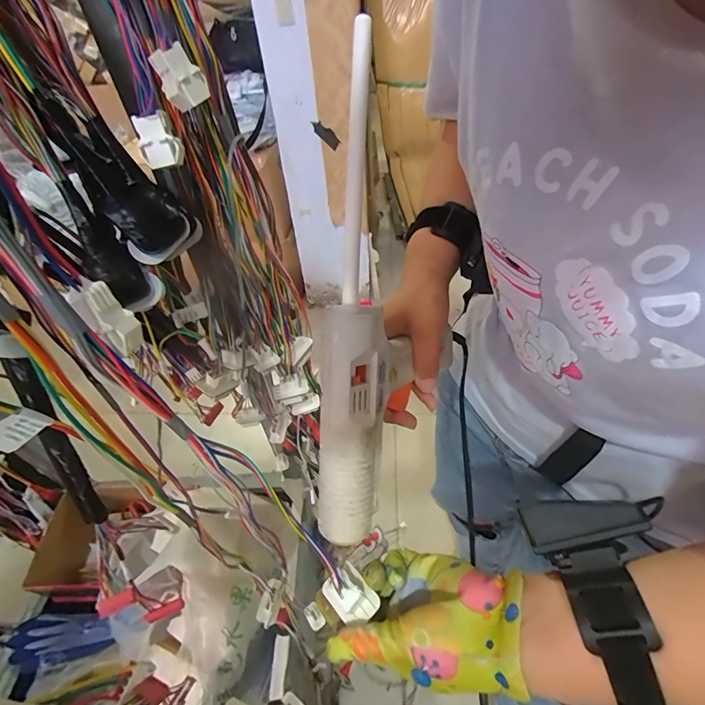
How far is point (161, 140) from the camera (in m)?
0.246
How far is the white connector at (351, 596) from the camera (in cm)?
28.2
